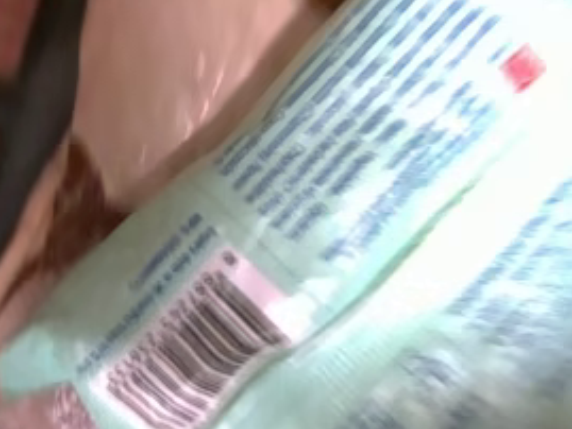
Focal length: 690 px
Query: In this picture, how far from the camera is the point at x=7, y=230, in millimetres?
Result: 134
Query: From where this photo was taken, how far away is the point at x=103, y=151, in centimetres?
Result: 12.8
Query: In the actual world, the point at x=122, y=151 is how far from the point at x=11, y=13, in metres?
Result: 0.030
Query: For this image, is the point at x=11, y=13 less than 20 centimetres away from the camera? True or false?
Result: true
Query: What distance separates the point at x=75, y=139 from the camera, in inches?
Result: 5.2
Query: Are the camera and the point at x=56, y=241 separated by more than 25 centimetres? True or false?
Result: false
